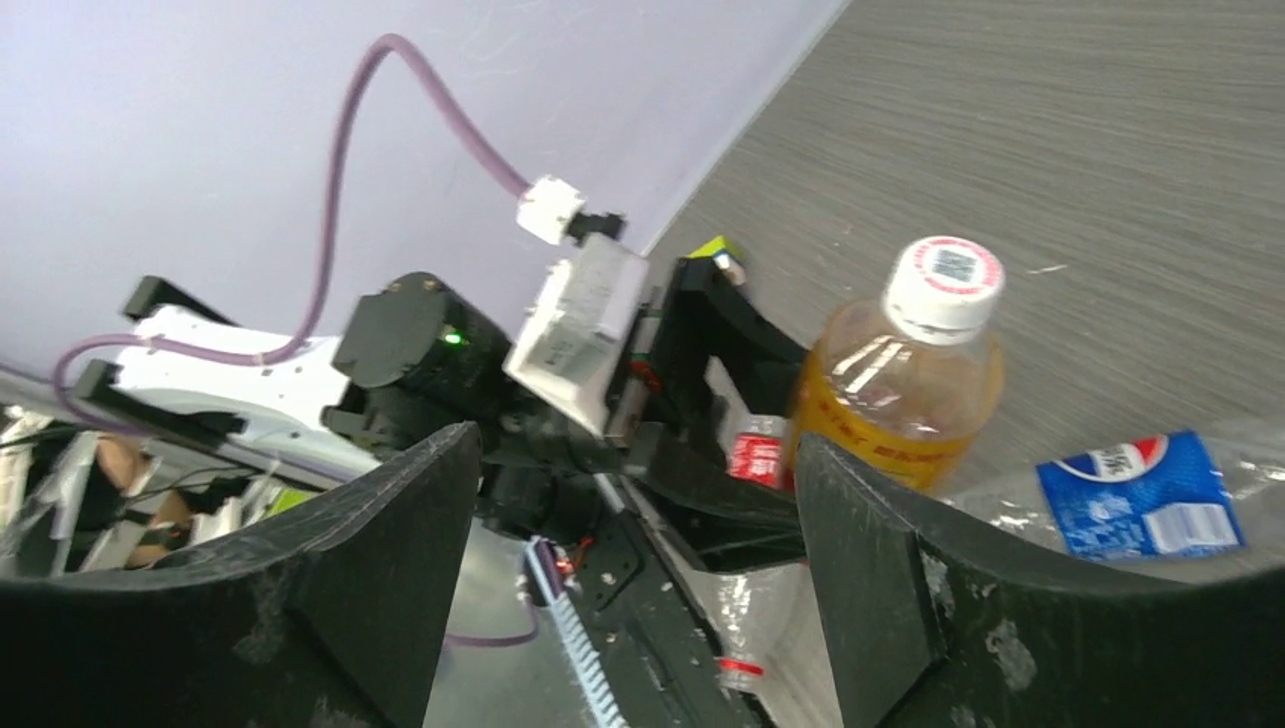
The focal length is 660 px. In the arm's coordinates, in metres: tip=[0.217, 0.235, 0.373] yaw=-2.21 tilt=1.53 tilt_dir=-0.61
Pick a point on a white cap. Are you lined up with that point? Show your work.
White cap: at (943, 282)
Where the gripper would land, going straight down: (1039, 687)
Offset right in the picture ≈ 0.064 m, after correcting for the viewing angle (in raw pixels, the point is left of the landing spot)
Offset up in the picture ≈ 0.059 m
Picture right, in the arm's axes = (cos(yaw), sin(yaw)) = (cos(-2.21), sin(-2.21)) = (-0.597, -0.803)
Picture up, in the arm's axes = (-sin(yaw), cos(yaw)) = (0.803, -0.597)
Move = offset right · picture right + offset up · picture up = 0.064 · (-0.597, -0.803) + 0.059 · (0.803, -0.597) = (0.009, -0.087) m
Goal = tip + move = (0.217, 0.235) + (0.009, -0.087) = (0.226, 0.148) m
Distance to move = √(0.009² + (-0.087)²) = 0.087 m
Lined up (within 0.02 m)? 0.087 ≥ 0.02, so no
